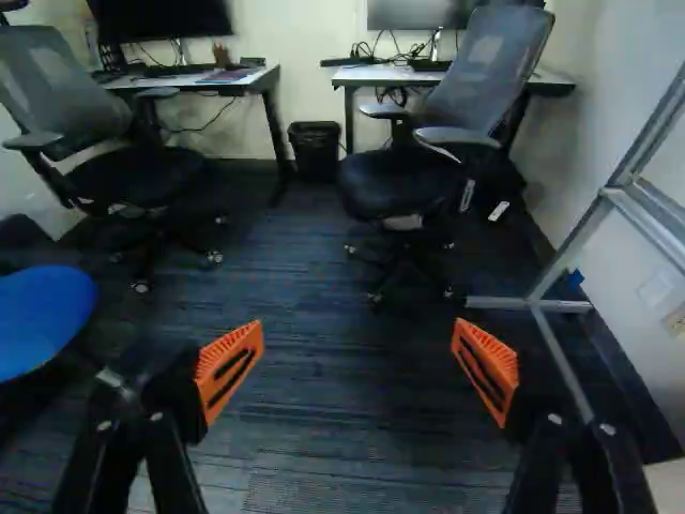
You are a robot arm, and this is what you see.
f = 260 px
The actual distance between the desk located at 197,78 and the dark floor located at 332,375 is close to 5.6 feet.
Depth-wise, of the dark floor located at 332,375 and the desk located at 197,78, the nearer is the dark floor.
Of the chair located at 128,177 and the black bin located at 316,149, the camera is closer to the chair.
In the real scene, the screen located at 161,17 and the black bin located at 316,149 are separated by 3.7 feet, point to point.
The surface at 256,498 and the screen located at 161,17 differ in depth, and the closer of them is the surface at 256,498.
The extra depth of the surface at 146,46 over the surface at 605,387 is 2.2 feet.
When the surface at 289,124 and the surface at 363,168 are compared by camera distance, the farther is the surface at 289,124.
The chair located at 128,177 and the surface at 146,46 sit about 4.2 feet from each other.
